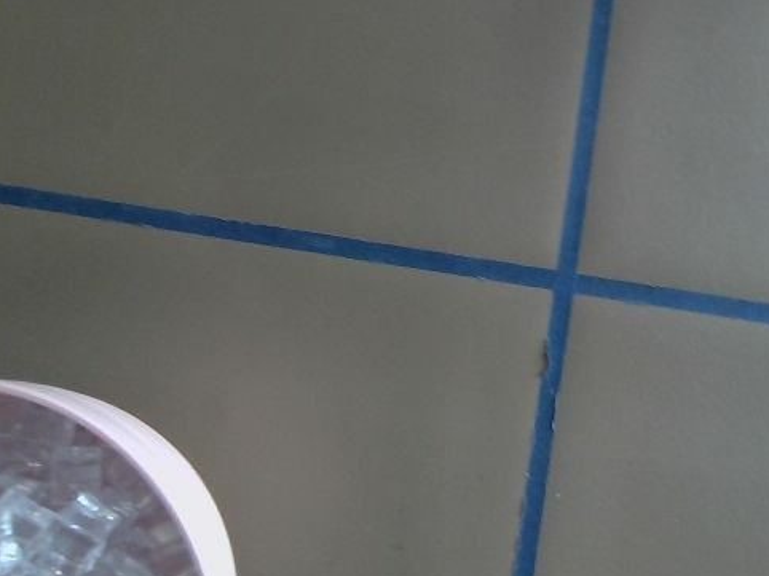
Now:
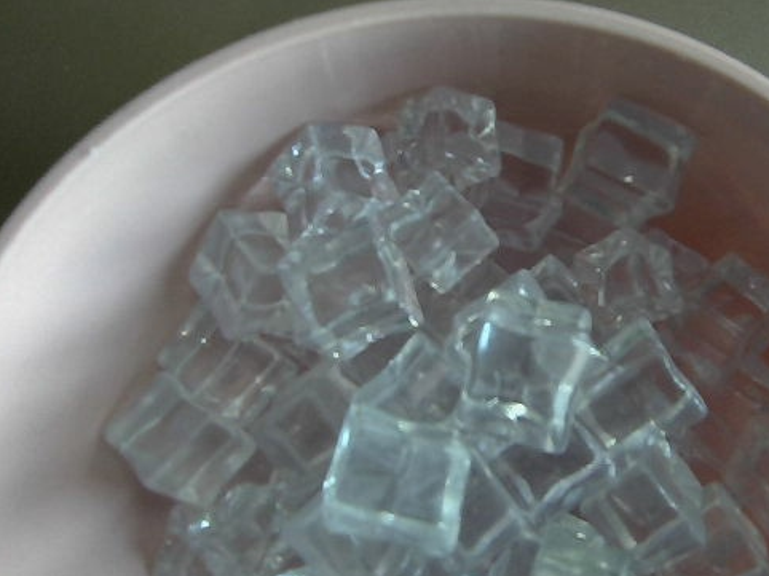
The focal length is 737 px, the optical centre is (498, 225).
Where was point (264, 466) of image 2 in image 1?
out of view
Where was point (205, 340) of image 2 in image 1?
out of view
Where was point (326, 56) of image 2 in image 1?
out of view
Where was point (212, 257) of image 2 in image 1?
out of view
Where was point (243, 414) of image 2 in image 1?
out of view
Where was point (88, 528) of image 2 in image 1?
out of view
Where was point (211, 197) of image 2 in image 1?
out of view
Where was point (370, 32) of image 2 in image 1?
out of view
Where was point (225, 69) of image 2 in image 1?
out of view
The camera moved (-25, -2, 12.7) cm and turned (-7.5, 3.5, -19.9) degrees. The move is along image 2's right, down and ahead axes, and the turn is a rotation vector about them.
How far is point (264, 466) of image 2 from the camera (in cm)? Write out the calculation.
Same point in image 1: out of view, so can't triangulate
Depth by eye: about 18.1 cm
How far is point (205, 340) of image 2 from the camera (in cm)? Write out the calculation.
Same point in image 1: out of view, so can't triangulate
Depth by eye: about 18.0 cm
